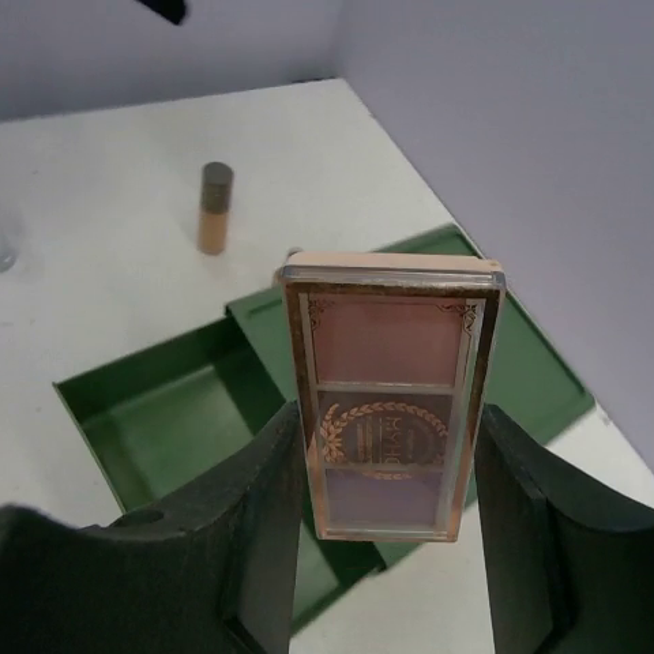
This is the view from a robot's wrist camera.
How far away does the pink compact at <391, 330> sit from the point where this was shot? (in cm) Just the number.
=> 11.4
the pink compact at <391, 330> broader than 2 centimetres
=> Yes
